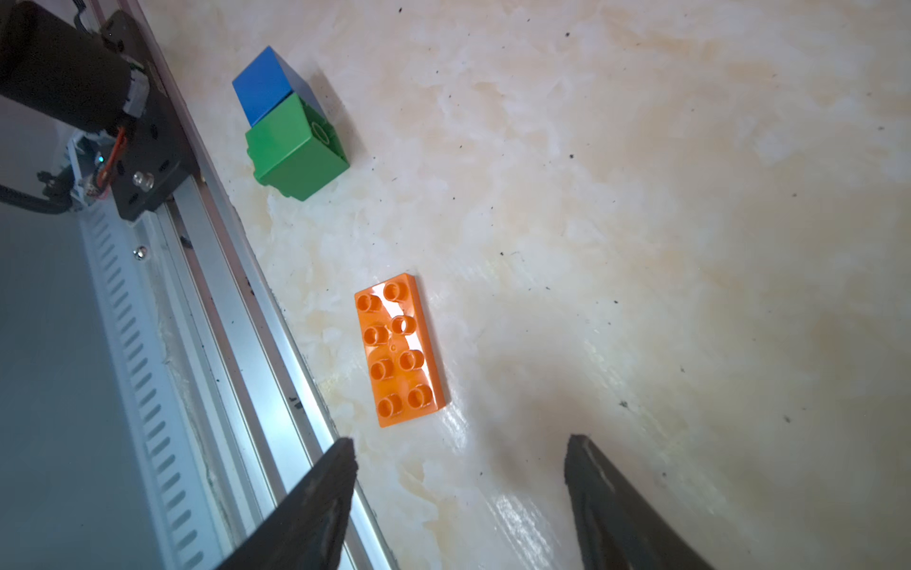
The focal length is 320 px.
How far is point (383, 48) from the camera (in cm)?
20.3
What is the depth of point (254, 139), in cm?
17.8
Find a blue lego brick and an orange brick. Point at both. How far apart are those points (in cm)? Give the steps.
Blue lego brick: pixel (267, 81), depth ≈ 18.2 cm
Orange brick: pixel (406, 384), depth ≈ 15.2 cm
Gap in the image plane ≈ 17.3 cm
Depth gap = 18.2 − 15.2 = 3.0 cm
Straight-line distance = √(gap in the image plane² + depth gap²) = √(17.3² + 3.0²) = 17.6 cm
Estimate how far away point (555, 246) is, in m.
0.15
